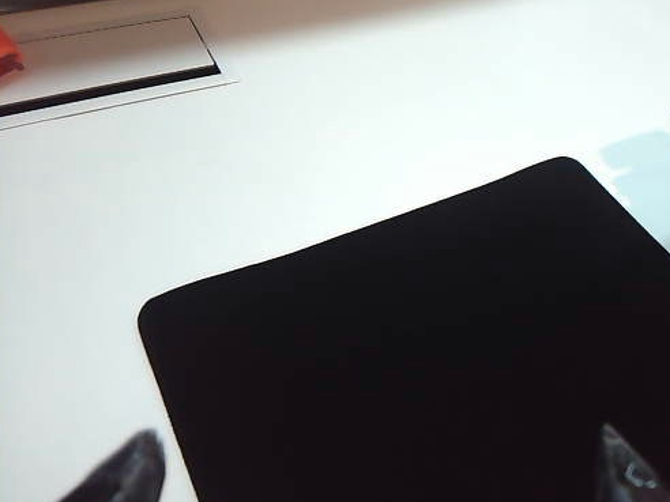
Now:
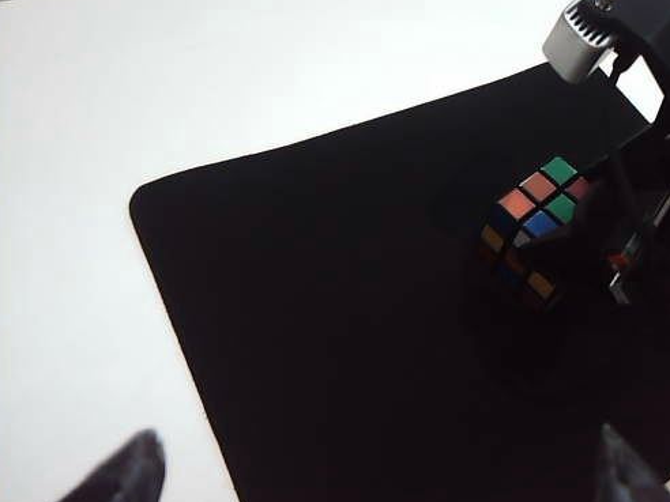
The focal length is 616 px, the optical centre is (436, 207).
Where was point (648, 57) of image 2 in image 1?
moved
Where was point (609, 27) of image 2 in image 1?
moved
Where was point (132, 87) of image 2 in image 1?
[144, 203]
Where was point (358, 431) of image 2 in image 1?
out of view
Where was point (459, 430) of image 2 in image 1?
out of view
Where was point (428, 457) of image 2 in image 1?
out of view
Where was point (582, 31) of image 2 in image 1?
moved
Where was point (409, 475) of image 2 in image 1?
out of view
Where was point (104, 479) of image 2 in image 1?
on the gripper
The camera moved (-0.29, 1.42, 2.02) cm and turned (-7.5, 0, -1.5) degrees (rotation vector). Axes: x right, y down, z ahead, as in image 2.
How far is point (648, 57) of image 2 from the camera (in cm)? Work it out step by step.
Match in image 1: it moved, so can't triangulate
Depth ≈ 24.7 cm
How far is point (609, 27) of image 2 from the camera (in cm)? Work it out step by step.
Match in image 1: it moved, so can't triangulate
Depth ≈ 24.8 cm
